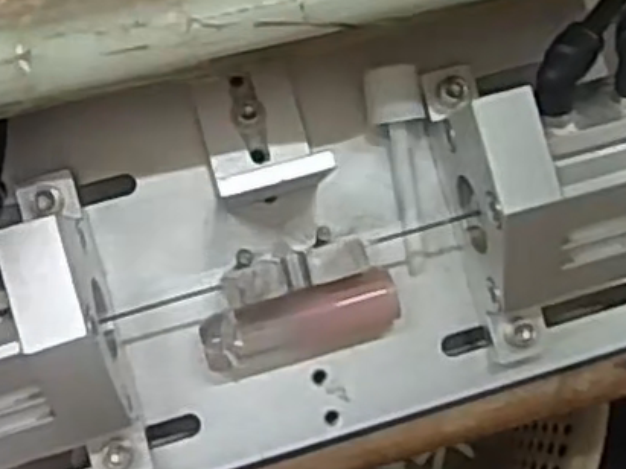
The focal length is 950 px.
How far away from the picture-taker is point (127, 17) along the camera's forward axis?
273 millimetres

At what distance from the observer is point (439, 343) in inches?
13.95

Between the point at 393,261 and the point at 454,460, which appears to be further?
the point at 454,460

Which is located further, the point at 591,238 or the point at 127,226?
the point at 127,226

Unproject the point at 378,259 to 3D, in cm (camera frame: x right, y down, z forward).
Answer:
(2.4, 0.9, 35.4)

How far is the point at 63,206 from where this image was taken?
13.00 inches

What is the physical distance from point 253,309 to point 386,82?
0.311 feet

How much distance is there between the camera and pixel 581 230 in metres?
0.312

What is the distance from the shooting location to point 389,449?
36.1 centimetres

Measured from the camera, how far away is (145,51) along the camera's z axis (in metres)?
0.276

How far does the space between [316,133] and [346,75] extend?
0.024m

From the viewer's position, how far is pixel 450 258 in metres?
0.355

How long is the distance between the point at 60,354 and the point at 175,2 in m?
0.108

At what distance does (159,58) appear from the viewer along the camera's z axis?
0.909ft

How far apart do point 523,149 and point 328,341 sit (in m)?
0.102

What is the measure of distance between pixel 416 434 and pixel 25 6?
0.671ft

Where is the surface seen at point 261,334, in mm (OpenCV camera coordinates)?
(-18, 35, 342)

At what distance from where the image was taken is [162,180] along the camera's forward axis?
347mm

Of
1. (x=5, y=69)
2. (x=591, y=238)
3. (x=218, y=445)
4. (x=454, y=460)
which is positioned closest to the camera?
(x=5, y=69)

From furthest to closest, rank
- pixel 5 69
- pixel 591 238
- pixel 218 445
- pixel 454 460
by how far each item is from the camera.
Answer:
pixel 454 460, pixel 218 445, pixel 591 238, pixel 5 69

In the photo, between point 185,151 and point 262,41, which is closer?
point 262,41

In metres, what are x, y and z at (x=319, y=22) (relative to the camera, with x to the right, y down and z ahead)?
(0.002, -0.063, 0.277)

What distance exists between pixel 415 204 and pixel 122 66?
124 millimetres
